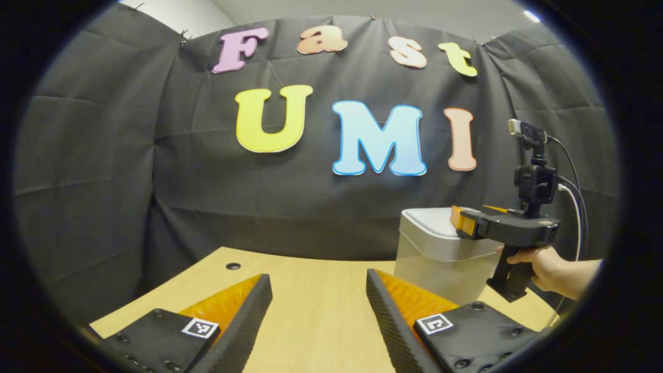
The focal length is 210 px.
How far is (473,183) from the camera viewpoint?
0.822m

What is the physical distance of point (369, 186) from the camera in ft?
2.628

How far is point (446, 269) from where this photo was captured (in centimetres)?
29.9

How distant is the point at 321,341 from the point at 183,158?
101.2 centimetres

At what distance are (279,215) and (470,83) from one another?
128.6cm

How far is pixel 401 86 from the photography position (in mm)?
814

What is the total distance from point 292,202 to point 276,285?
0.375 meters

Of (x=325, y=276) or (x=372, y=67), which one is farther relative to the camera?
(x=372, y=67)

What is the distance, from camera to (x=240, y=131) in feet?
2.613

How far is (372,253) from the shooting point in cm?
81.2

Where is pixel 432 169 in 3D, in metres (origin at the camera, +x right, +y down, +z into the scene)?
(0.439, -0.083, 0.809)

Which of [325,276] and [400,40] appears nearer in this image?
[325,276]

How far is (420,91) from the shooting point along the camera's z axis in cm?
81.5

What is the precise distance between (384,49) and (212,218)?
4.141 feet

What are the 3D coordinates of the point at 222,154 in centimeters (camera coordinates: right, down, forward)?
(-48.1, -16.5, 80.4)

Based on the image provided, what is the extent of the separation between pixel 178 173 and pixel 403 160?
1054mm

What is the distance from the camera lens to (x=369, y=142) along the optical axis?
31.41 inches

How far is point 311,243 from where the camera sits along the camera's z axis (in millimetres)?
809

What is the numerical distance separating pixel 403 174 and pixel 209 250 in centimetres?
98.6

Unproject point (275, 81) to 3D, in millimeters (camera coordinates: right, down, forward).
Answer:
(-249, -554, 805)
